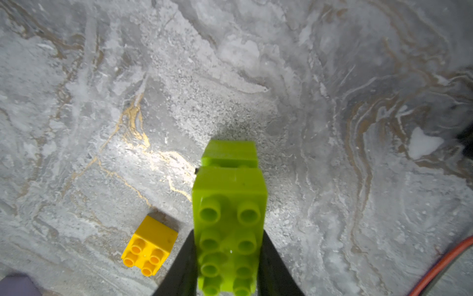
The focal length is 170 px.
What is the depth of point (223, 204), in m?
0.068
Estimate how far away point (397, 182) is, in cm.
12.0
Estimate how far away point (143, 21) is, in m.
0.096
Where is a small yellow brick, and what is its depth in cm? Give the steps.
Location: (149, 246)
Opposite edges: (131, 237), (167, 257)
Apparent size = √((167 − 131)² + (257 − 237)²) = 41 px
Real size ≈ 3.1 cm
Depth = focal length × real size ÷ apparent size = 170 × 3.1 ÷ 41 = 12.9 cm
